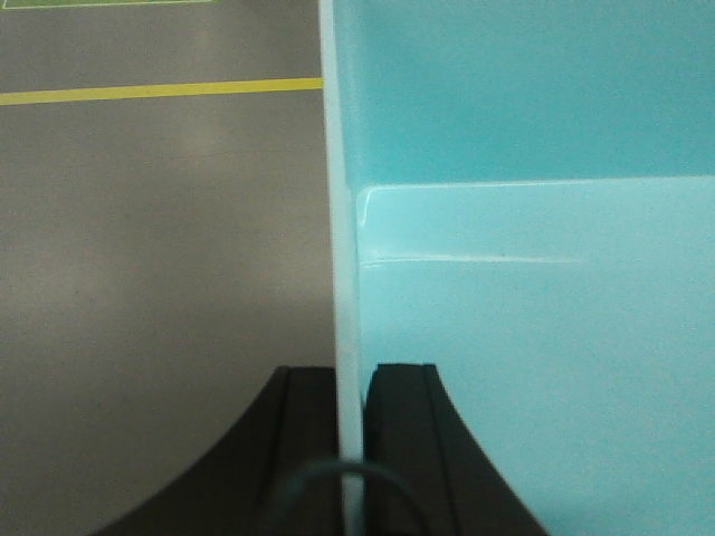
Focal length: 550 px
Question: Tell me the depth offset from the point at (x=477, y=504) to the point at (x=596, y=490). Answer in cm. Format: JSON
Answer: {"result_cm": 12.1}

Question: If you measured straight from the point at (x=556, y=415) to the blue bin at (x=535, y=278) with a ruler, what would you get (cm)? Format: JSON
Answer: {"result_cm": 6.6}

